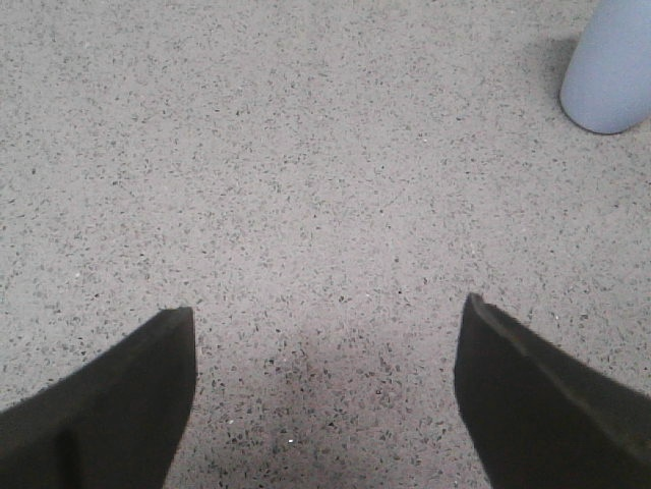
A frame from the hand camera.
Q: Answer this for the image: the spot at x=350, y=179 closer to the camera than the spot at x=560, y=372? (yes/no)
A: no
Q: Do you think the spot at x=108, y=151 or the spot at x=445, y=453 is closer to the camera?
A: spot at x=445, y=453
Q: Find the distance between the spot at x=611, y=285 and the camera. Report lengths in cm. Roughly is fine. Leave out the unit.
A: 29
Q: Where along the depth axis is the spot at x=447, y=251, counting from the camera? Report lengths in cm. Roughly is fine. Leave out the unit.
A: 30
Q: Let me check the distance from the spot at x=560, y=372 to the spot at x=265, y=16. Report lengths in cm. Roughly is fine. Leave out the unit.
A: 35
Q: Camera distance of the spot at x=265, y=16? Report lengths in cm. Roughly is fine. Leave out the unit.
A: 38
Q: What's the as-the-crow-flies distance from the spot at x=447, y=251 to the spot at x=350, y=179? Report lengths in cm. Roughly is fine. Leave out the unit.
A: 7
